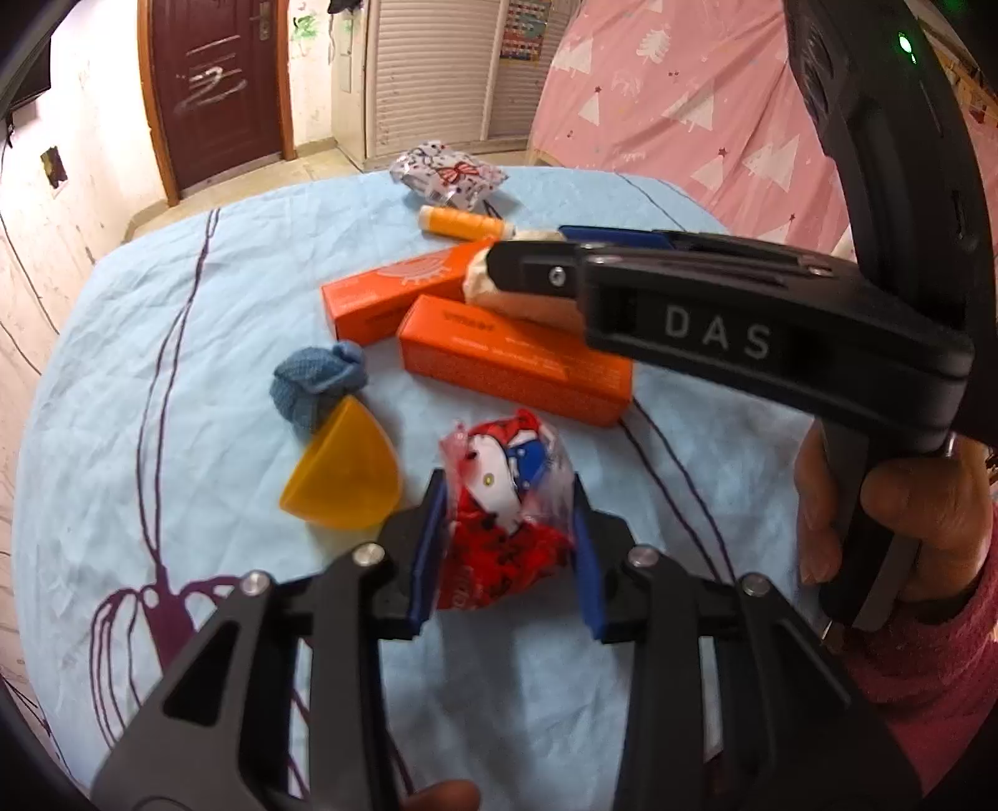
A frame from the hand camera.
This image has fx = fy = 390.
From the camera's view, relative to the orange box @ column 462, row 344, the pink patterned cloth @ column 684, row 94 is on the right.
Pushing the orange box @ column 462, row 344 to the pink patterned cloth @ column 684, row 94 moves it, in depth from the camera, farther
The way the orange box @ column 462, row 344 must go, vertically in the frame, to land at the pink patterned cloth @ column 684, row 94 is up.
